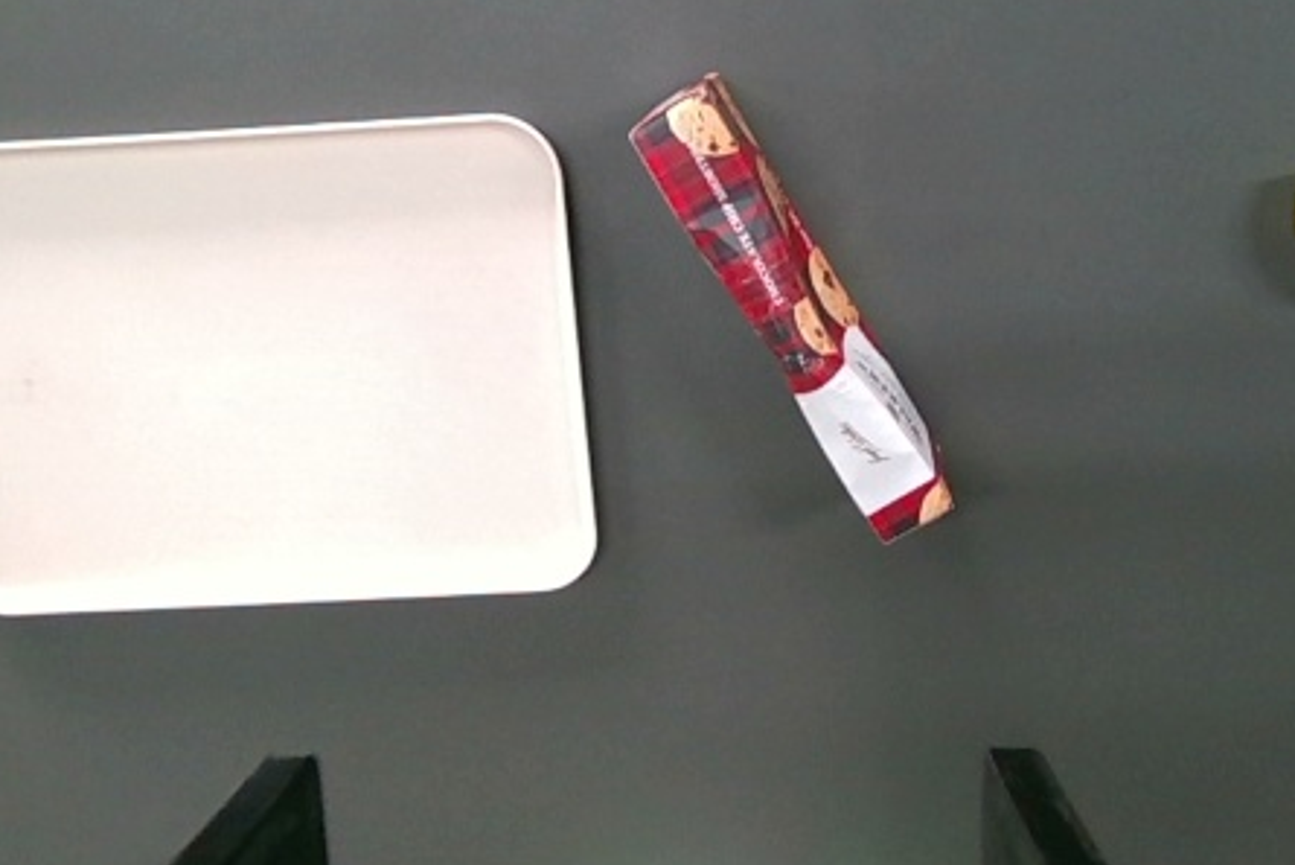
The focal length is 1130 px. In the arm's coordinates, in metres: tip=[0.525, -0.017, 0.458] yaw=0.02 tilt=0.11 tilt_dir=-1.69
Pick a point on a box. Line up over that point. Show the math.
Box: pixel (793, 307)
Spot straight below the gripper: (710, 270)
Offset right in the image: about 0.039 m
Offset up in the image: about -0.004 m
Image right, in the arm's axes = (cos(yaw), sin(yaw)) = (cos(0.02), sin(0.02)) = (1.000, 0.020)
Image up, in the arm's axes = (-sin(yaw), cos(yaw)) = (-0.020, 1.000)
Move = offset right * image right + offset up * image up = 0.039 * (1.000, 0.020) + (-0.004) * (-0.020, 1.000) = (0.039, -0.003) m
Target = tip + move = (0.525, -0.017) + (0.039, -0.003) = (0.564, -0.020) m
Length of the move = sqrt(0.039^2 + (-0.003)^2) = 0.039 m
Lined up already (within 0.02 m)? 0.039 >= 0.02, so no
